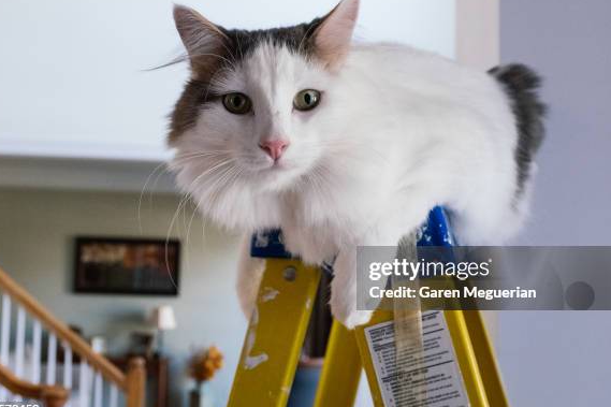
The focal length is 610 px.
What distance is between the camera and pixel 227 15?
5.46 feet

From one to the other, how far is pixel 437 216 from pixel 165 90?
2.09 metres

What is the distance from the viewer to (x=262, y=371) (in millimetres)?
505

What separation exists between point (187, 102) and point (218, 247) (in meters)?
4.51

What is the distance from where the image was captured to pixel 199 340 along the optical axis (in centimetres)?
487

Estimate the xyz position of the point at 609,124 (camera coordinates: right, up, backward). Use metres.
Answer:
(0.33, 0.09, -0.67)

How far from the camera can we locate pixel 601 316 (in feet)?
2.24

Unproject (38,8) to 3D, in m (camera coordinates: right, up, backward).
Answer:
(-1.15, 0.84, -2.63)

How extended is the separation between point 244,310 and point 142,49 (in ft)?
6.30

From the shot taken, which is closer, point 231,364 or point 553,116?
point 553,116

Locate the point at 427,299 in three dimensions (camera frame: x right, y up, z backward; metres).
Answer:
(0.10, -0.08, -0.48)

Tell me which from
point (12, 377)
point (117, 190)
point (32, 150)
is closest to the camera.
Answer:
point (12, 377)

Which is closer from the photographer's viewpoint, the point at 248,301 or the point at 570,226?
the point at 248,301

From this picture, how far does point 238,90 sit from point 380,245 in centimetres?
17

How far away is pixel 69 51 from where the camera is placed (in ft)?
8.84

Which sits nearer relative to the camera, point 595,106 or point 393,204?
point 393,204

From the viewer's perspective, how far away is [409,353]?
476 millimetres

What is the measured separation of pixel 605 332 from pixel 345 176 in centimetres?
40

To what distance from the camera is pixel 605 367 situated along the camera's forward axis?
685 mm

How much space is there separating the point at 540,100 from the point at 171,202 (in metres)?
4.20

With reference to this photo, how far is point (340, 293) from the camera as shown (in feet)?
1.51

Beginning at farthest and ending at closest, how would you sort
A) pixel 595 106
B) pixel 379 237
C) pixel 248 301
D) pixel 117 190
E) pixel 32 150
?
pixel 117 190 → pixel 32 150 → pixel 595 106 → pixel 248 301 → pixel 379 237

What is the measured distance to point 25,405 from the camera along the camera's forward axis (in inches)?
31.3
